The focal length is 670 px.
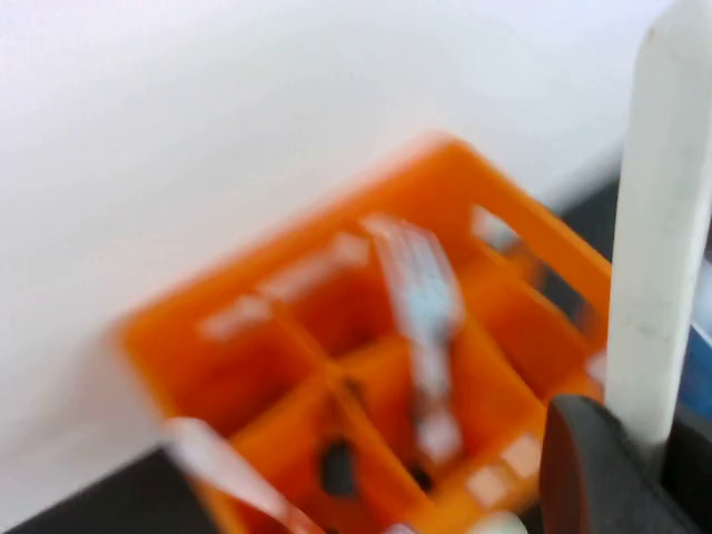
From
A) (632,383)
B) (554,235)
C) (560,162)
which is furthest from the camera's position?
(560,162)

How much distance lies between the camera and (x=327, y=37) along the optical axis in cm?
28.8

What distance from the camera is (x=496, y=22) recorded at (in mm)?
332

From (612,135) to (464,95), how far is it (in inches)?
6.69

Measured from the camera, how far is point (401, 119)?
1.129 ft

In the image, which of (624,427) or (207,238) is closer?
(624,427)

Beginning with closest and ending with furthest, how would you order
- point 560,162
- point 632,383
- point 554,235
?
point 632,383, point 554,235, point 560,162

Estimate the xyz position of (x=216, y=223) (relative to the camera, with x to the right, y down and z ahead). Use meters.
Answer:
(-0.066, -0.026, 0.329)

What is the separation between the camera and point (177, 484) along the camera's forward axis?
399 millimetres

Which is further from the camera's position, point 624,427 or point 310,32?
point 310,32

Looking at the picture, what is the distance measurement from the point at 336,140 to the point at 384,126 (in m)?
0.028

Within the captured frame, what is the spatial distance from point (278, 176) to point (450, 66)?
101 millimetres

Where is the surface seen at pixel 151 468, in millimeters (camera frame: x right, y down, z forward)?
(-120, 116, 405)

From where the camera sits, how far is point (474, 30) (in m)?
0.327

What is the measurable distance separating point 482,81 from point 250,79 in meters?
0.134

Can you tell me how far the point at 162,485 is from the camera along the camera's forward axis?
0.398m

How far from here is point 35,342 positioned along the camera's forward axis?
321mm

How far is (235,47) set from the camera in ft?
0.884

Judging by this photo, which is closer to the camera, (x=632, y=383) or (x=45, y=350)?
(x=632, y=383)

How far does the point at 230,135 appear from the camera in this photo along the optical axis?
29.5 centimetres

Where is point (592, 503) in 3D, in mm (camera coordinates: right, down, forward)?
(28, 26, 79)

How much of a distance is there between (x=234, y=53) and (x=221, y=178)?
6.0 centimetres

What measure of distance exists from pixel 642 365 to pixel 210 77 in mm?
223
